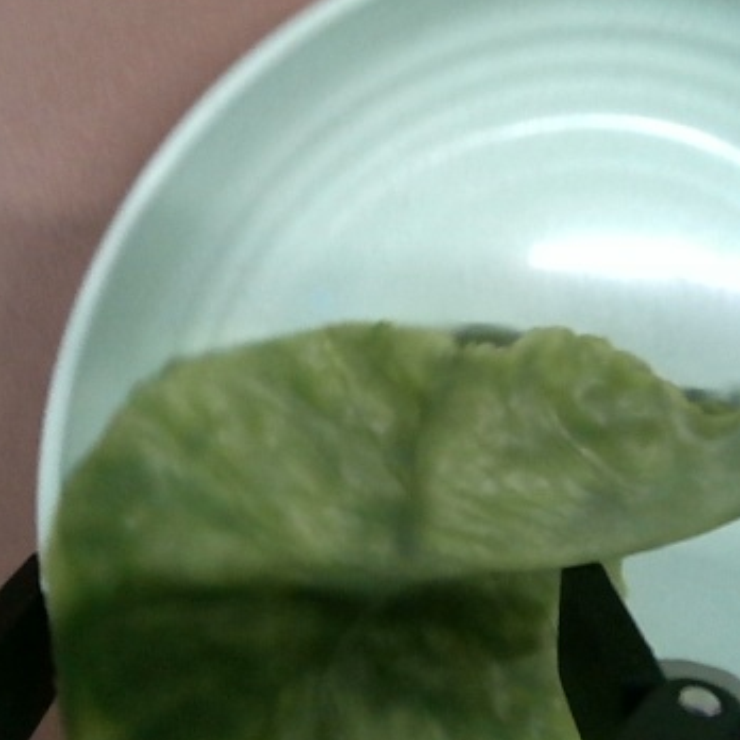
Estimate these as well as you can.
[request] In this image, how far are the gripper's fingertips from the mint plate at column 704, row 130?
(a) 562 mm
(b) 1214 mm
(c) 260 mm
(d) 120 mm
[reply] d
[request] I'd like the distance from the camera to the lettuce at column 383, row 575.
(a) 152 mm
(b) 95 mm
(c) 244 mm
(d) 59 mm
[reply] a
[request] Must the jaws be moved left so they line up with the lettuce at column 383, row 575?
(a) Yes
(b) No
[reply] b
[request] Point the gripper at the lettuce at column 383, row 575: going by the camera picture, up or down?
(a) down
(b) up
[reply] b
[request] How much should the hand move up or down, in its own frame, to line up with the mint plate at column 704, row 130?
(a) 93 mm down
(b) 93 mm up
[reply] b
